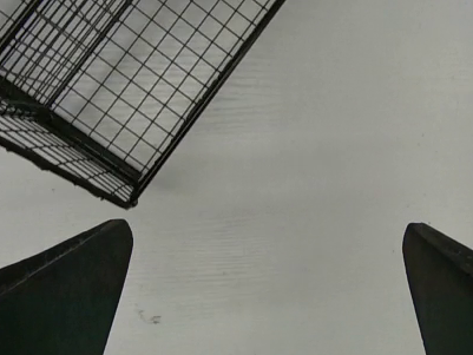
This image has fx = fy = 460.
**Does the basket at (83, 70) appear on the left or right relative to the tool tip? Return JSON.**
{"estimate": "left"}

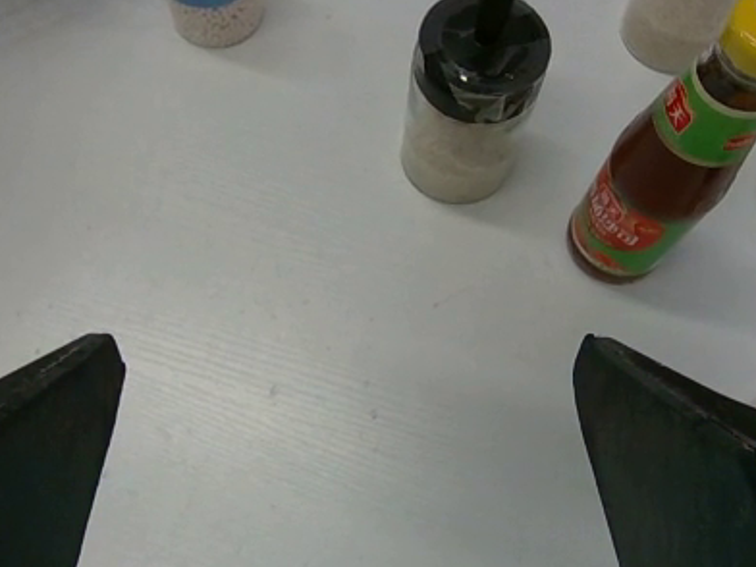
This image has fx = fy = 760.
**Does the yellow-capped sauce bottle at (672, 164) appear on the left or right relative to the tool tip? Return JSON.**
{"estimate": "right"}

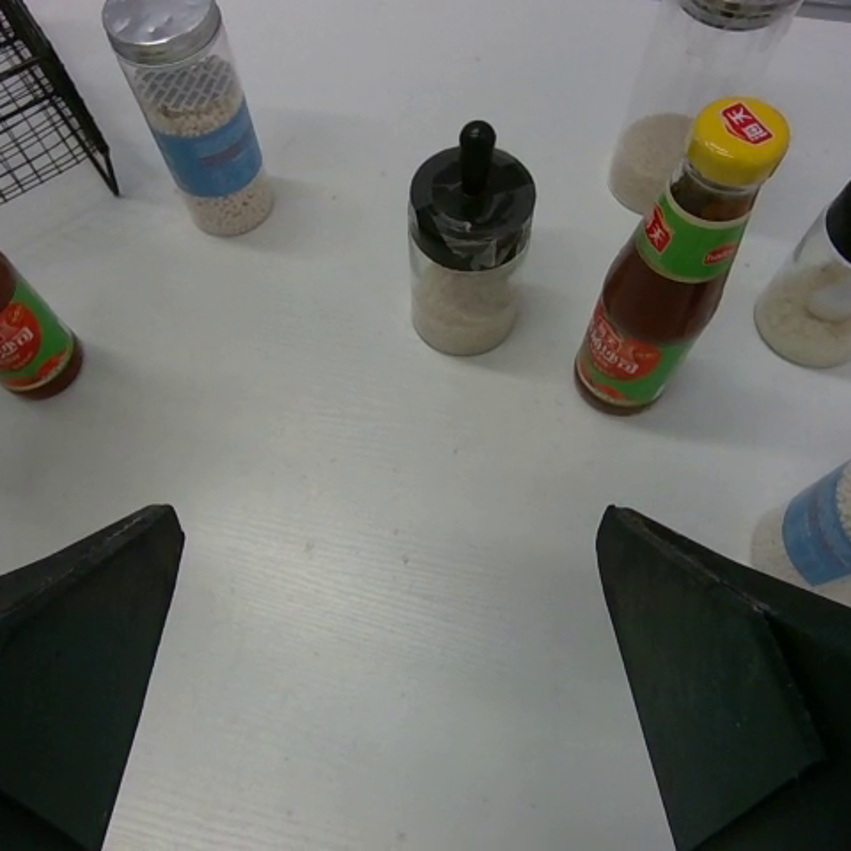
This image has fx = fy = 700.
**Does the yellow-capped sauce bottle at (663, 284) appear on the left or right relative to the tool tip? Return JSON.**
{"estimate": "right"}

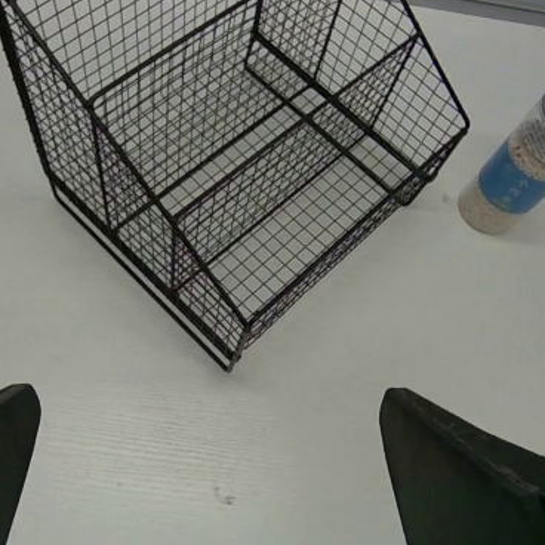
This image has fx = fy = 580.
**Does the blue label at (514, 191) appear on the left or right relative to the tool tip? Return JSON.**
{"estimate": "right"}

